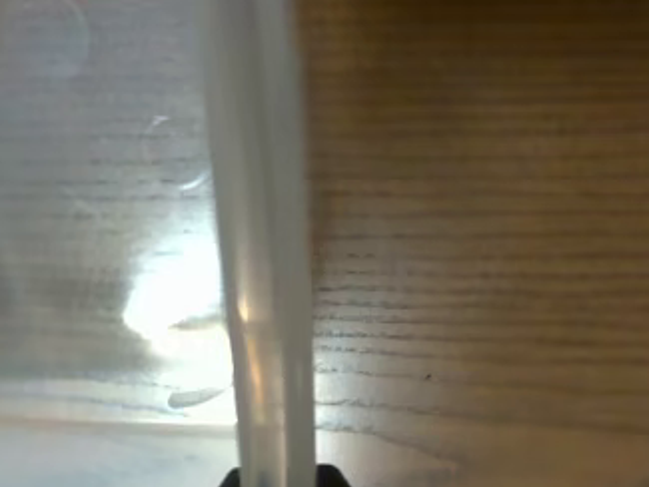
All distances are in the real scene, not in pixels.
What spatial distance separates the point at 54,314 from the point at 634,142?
16.3cm

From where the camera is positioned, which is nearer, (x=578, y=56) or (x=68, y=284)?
(x=578, y=56)

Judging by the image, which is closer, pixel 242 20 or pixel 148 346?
pixel 242 20

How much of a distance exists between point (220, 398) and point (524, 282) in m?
0.094

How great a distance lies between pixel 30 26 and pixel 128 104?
3.0 cm

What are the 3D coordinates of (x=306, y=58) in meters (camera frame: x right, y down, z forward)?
(-0.005, -0.045, 0.160)

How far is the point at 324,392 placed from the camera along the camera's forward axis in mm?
193

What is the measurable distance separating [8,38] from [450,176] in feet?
0.384

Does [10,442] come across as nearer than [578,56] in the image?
No

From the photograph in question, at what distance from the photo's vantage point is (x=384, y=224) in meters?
0.174

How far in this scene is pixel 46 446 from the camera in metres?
0.204

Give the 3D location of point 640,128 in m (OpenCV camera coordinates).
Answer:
(0.076, -0.028, 0.164)

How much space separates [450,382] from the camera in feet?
0.624

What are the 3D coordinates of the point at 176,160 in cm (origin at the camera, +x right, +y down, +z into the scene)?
(-3.9, -2.2, 16.9)

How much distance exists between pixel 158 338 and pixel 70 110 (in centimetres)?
6.9

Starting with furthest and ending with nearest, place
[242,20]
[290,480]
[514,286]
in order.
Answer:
[290,480] → [514,286] → [242,20]

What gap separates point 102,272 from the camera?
0.181 m

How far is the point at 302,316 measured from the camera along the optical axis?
0.184 meters

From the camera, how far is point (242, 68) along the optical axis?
161 mm

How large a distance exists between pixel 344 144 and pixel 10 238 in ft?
0.321

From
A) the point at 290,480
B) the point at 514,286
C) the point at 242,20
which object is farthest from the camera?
the point at 290,480

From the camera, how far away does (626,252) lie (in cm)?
17.5

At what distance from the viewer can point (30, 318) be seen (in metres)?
0.187
